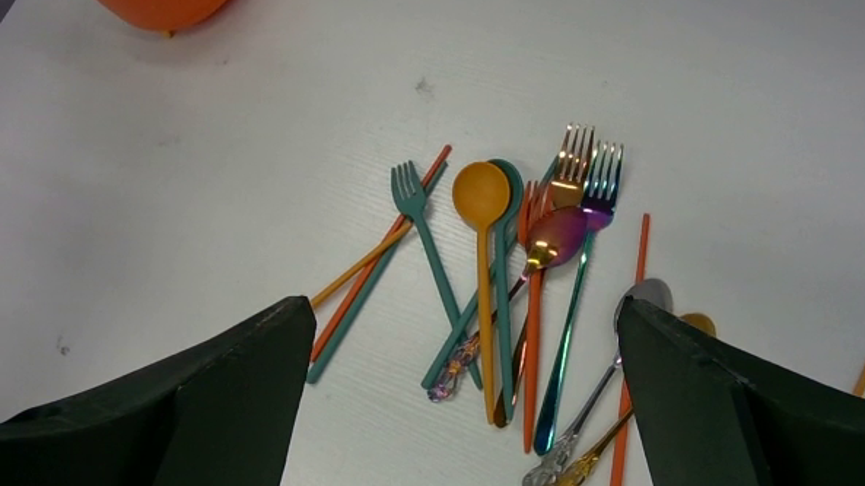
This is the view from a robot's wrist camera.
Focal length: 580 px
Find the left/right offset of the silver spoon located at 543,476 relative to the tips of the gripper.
right: 5.0 cm
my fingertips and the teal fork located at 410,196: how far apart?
27.8 cm
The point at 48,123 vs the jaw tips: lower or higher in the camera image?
higher
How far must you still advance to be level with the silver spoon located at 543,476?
3.5 cm
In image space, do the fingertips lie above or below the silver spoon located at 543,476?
above
